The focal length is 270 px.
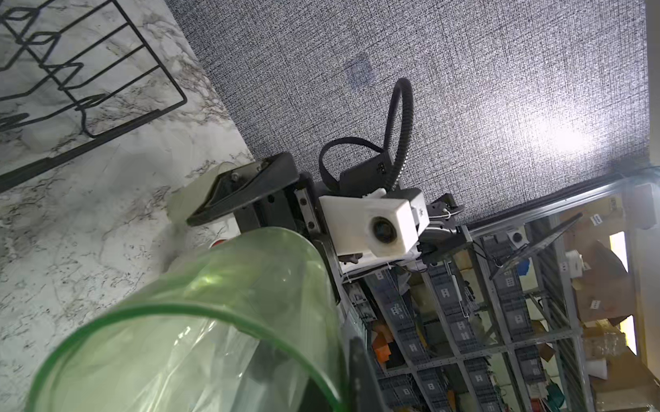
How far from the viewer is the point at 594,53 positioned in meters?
0.587

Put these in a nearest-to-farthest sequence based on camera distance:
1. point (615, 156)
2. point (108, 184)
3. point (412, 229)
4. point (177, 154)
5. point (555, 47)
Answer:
point (412, 229) < point (108, 184) < point (177, 154) < point (555, 47) < point (615, 156)

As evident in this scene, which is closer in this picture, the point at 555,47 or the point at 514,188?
the point at 555,47

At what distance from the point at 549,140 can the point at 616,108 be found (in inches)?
5.90

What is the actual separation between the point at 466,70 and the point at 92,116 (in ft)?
2.404

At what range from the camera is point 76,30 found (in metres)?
0.398

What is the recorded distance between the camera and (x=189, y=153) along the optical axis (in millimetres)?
521

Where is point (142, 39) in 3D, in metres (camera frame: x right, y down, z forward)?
(-0.240, -0.200, 0.348)

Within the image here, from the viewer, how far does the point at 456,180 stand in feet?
2.460

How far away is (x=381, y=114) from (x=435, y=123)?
14.2cm

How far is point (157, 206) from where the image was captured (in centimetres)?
41.9

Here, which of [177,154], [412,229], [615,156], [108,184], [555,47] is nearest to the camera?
[412,229]

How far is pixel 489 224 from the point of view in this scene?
2.512 ft

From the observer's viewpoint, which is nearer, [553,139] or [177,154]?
[177,154]

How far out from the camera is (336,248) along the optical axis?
0.246m

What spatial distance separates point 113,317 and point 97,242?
13.86 inches

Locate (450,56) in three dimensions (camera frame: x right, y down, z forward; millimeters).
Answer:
(290, -335, 630)

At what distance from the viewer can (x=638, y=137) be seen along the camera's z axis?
2.109 feet

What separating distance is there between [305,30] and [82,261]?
615 mm

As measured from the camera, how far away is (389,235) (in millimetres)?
189

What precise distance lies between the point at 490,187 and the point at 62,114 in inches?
34.73

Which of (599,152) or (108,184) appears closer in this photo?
(108,184)

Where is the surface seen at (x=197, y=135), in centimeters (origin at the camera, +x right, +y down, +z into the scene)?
(-27.0, -13.5, 55.6)
